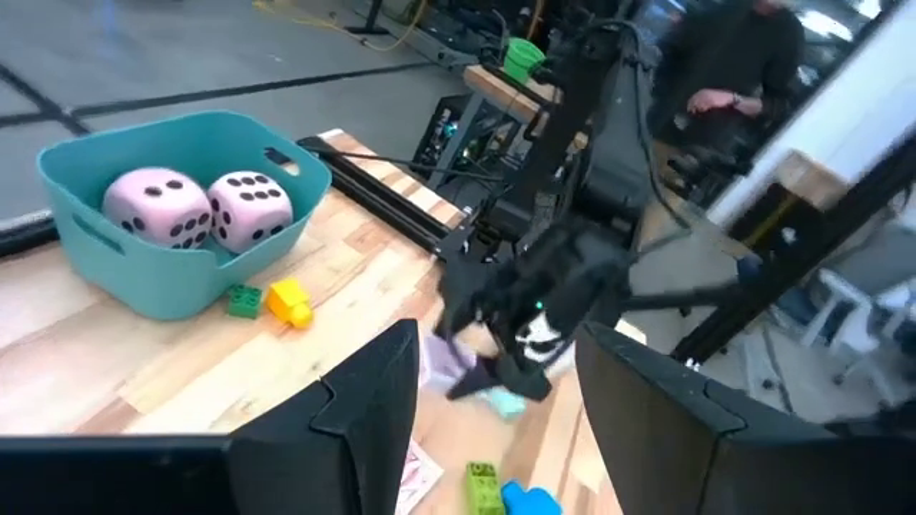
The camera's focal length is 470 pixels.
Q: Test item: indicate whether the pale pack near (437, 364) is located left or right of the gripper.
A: left
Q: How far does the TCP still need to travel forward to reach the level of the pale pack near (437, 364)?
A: approximately 31.0 cm
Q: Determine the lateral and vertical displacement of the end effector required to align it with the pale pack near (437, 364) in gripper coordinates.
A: left: 3.5 cm; down: 20.2 cm
